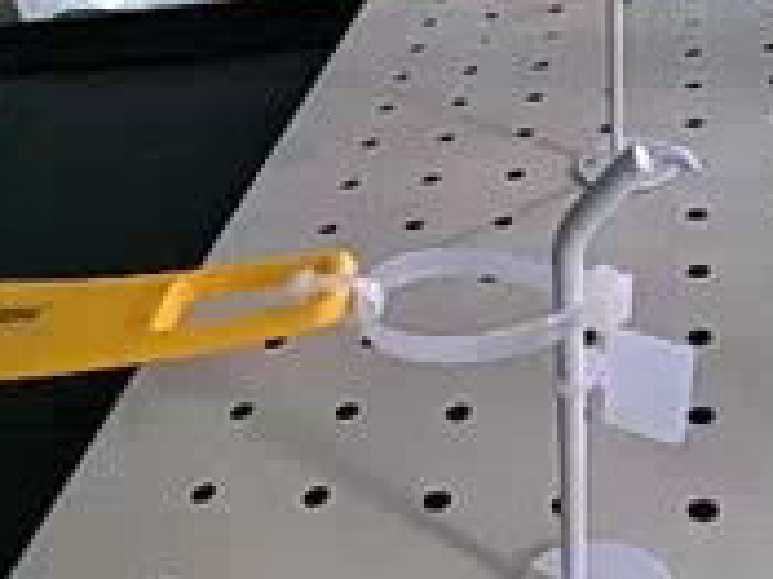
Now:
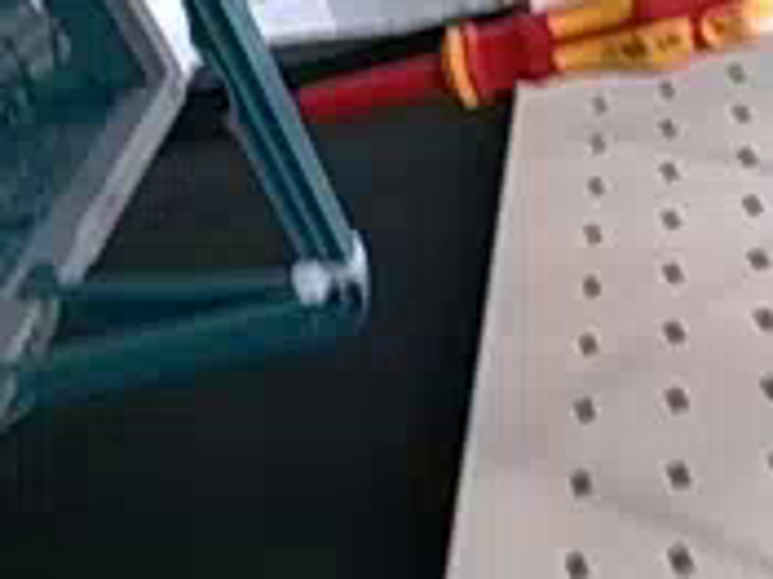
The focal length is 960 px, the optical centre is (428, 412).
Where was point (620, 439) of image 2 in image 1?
[300, 372]
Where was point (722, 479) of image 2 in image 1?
[390, 420]
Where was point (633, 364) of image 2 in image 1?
hidden
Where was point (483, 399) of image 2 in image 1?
hidden
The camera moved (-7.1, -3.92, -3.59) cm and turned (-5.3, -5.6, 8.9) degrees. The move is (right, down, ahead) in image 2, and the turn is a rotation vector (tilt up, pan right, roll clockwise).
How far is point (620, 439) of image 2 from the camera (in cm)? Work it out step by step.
In image 1: (300, 372)
Lens distortion: small
With the camera's turn undone = (300, 372) rotated by (5.3, 5.6, -8.9) degrees = (382, 297)
Shift in x = 382 - 620 = -238 px
Pixels from centre = 382 - 428 = -46 px
Depth = (focal length * move right - pixels from centre * move ahead) / shift = (960 * (-7.1) - (-46) * (-3.59)) / (-238) = (-6816 - 165.14) / (-238) = -6981.14 / (-238) = 29.3 cm
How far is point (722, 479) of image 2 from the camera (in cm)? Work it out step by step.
In image 1: (390, 420)
Lens distortion: small
With the camera's turn undone = (390, 420) rotated by (5.3, 5.6, -8.9) degrees = (478, 330)
Shift in x = 478 - 722 = -244 px
Pixels from centre = 478 - 428 = 50 px
Depth = (focal length * move right - pixels from centre * move ahead) / shift = (960 * (-7.1) - 50 * (-3.59)) / (-244) = (-6816 - (-179.5)) / (-244) = -6636.5 / (-244) = 27.2 cm
